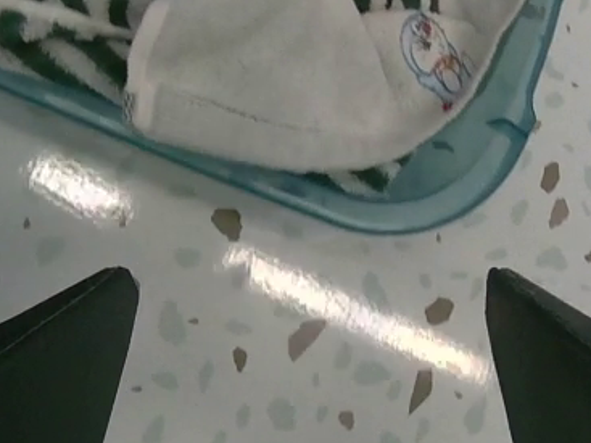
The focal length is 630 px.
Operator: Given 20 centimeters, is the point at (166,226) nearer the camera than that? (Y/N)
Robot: N
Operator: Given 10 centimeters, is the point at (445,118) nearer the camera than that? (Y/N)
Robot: N
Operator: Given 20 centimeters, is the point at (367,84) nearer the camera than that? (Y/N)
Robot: N
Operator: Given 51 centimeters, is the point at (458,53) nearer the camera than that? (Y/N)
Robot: Y
